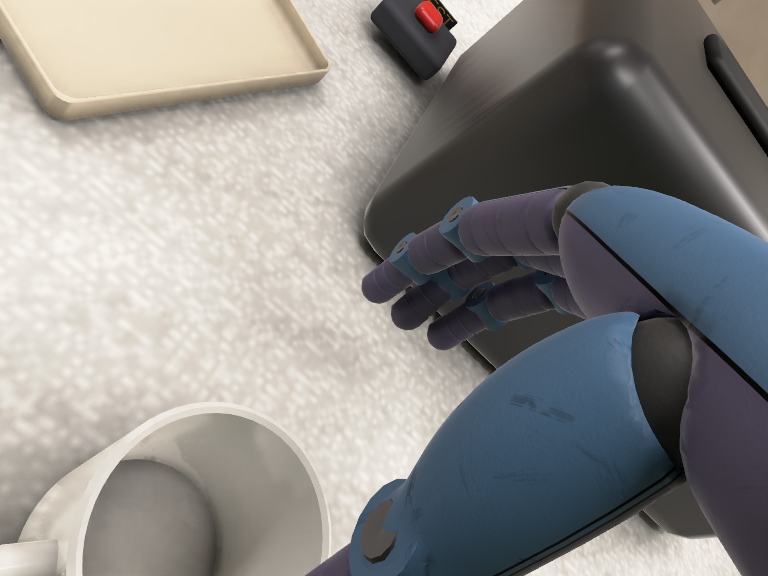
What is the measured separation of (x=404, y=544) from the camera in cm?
9.8

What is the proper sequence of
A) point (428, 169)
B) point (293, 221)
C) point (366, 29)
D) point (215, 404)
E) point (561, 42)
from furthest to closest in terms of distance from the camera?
point (366, 29) → point (293, 221) → point (428, 169) → point (561, 42) → point (215, 404)

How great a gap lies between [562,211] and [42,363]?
23.4 cm

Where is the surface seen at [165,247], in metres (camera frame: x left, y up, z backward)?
(0.121, 0.022, -0.314)

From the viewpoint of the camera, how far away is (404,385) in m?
0.394

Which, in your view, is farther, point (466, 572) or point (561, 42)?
point (561, 42)

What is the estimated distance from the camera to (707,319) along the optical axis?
78 mm

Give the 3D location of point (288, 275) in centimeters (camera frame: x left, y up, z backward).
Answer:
(6.1, 0.8, -36.4)

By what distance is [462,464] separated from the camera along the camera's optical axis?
9.1 centimetres

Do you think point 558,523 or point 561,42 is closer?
point 558,523

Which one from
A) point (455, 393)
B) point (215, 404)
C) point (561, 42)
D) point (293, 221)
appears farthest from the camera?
point (455, 393)

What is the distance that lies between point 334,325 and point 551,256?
22.4cm

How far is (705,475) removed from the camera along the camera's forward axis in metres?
0.070

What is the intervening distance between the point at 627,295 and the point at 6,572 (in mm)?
174

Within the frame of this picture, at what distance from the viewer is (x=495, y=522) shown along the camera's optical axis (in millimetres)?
88

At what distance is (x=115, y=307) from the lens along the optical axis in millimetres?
284

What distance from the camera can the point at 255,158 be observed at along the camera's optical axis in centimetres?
38.4

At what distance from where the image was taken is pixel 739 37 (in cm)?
541.2

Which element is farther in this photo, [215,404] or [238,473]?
[238,473]

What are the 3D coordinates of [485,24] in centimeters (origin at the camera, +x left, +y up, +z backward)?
(-13.2, 34.2, -73.6)

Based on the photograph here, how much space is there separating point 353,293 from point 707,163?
0.740ft

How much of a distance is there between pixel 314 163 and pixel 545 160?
0.586 ft

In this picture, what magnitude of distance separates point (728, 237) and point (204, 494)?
0.251 metres
